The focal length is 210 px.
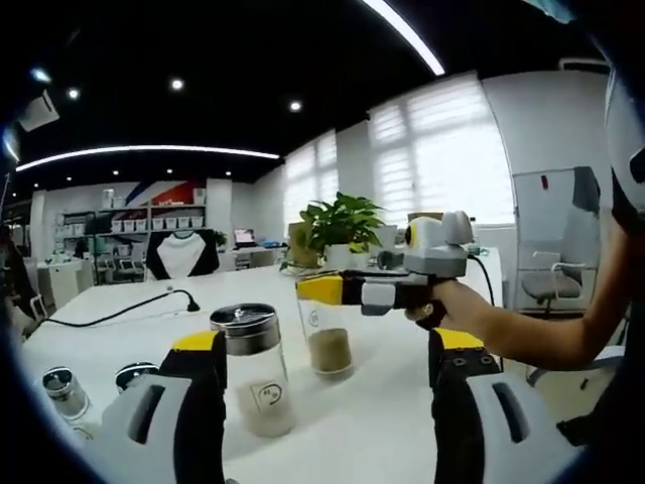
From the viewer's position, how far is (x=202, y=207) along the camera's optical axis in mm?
4353

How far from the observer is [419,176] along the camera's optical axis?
7.348ft

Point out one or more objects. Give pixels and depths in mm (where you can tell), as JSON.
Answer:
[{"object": "small round label", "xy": [314, 320], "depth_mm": 221}, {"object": "black cable", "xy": [123, 312]}]

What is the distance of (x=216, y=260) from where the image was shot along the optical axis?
105.2cm

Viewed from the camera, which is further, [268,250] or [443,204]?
[268,250]

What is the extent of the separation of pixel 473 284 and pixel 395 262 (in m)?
0.332

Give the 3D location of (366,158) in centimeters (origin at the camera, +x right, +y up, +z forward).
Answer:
(51.6, 112.7, 276.9)

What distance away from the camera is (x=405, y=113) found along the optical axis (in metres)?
2.231

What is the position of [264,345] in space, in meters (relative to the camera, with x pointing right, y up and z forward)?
(-0.044, -0.072, 0.127)

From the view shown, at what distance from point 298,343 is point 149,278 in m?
1.088

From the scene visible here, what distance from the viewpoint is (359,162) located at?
285.6 centimetres

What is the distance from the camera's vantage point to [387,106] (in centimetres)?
239.9

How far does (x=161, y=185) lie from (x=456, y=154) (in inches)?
226.34

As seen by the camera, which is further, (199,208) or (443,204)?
(199,208)

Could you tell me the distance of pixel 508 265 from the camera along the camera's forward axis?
1520mm

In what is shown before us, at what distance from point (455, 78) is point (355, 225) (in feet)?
7.999

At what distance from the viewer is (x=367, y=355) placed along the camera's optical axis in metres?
0.269

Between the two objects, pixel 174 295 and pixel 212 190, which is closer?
pixel 174 295
